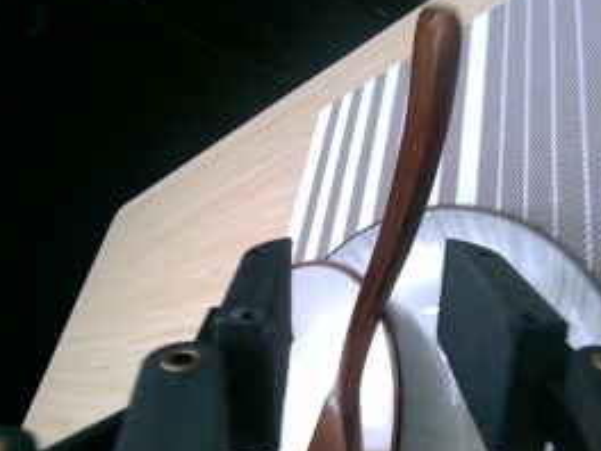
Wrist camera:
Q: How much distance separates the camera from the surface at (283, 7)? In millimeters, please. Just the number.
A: 1519
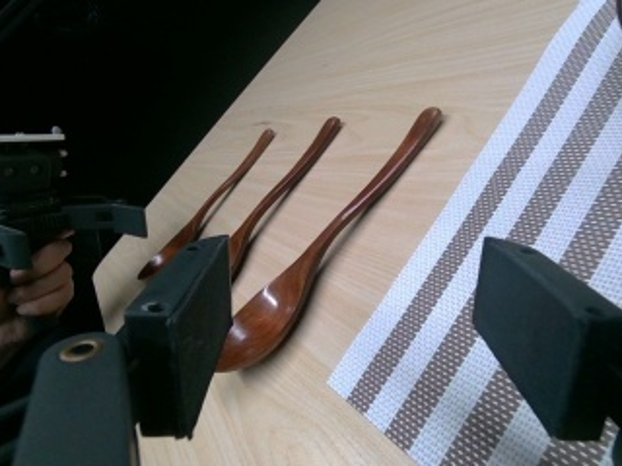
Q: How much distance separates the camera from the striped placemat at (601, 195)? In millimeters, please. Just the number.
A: 144
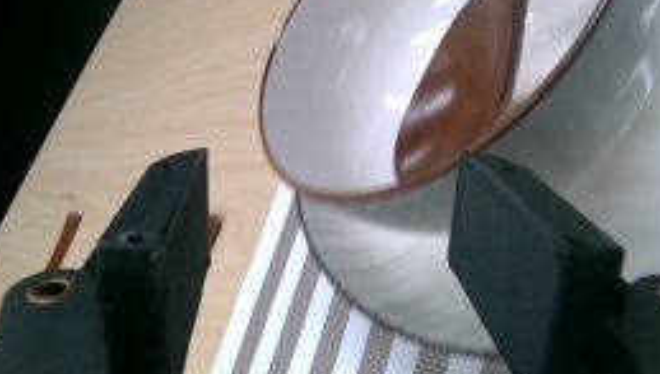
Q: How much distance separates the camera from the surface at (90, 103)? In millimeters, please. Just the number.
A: 597
